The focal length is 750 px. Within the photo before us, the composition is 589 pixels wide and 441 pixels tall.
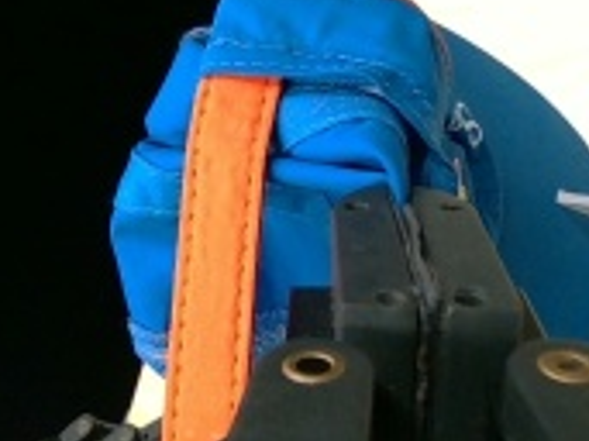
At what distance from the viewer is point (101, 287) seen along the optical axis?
4.387 ft

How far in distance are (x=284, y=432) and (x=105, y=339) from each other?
1349 millimetres

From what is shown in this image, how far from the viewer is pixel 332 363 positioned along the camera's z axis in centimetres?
7.2

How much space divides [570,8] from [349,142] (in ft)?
0.89

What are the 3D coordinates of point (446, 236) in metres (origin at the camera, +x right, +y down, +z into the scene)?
(0.020, 0.002, 0.095)

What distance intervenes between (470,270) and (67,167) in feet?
4.10

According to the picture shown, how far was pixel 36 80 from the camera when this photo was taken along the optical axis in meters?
1.22

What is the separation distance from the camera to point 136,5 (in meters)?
1.29

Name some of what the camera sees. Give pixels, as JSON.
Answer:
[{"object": "orange strap", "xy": [215, 215]}]

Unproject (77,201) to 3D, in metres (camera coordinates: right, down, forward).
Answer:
(-0.365, -0.033, 1.286)

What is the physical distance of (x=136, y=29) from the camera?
129.9 cm

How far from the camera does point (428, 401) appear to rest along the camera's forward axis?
0.273ft

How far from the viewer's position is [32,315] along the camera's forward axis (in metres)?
1.27

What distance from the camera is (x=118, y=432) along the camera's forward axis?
0.30 metres
